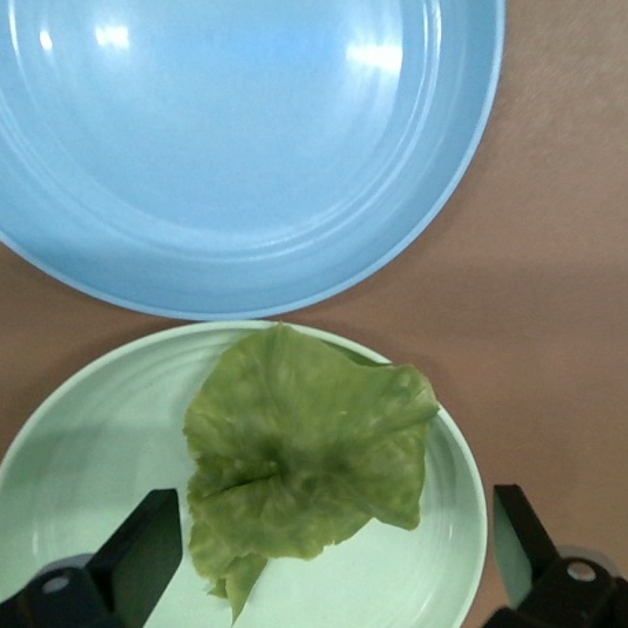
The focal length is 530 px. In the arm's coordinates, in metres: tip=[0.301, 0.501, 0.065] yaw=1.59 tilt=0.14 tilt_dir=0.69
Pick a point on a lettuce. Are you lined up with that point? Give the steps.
Lettuce: at (304, 451)
Going straight down, the gripper lands at: (337, 468)
Offset right in the image: about -0.011 m
Offset up in the image: about 0.005 m
Image right, in the arm's axes = (cos(yaw), sin(yaw)) = (cos(1.59), sin(1.59)) = (-0.019, 1.000)
Image up, in the arm's axes = (-sin(yaw), cos(yaw)) = (-1.000, -0.019)
Move = offset right * image right + offset up * image up = -0.011 * (-0.019, 1.000) + 0.005 * (-1.000, -0.019) = (-0.005, -0.011) m
Target = tip + move = (0.301, 0.501) + (-0.005, -0.011) = (0.296, 0.490) m
Distance to move = sqrt((-0.005)^2 + (-0.011)^2) = 0.012 m
Lined up (within 0.02 m)? 0.012 < 0.02, so yes
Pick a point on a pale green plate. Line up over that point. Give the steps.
Pale green plate: at (69, 422)
Going straight down, the gripper lands at: (337, 468)
Offset right in the image: about -0.103 m
Offset up in the image: about 0.003 m
Image right, in the arm's axes = (cos(yaw), sin(yaw)) = (cos(1.59), sin(1.59)) = (-0.019, 1.000)
Image up, in the arm's axes = (-sin(yaw), cos(yaw)) = (-1.000, -0.019)
Move = offset right * image right + offset up * image up = -0.103 * (-0.019, 1.000) + 0.003 * (-1.000, -0.019) = (-0.001, -0.103) m
Target = tip + move = (0.301, 0.501) + (-0.001, -0.103) = (0.300, 0.398) m
Distance to move = sqrt((-0.001)^2 + (-0.103)^2) = 0.103 m
Lined up already (within 0.02 m)? 0.103 >= 0.02, so no
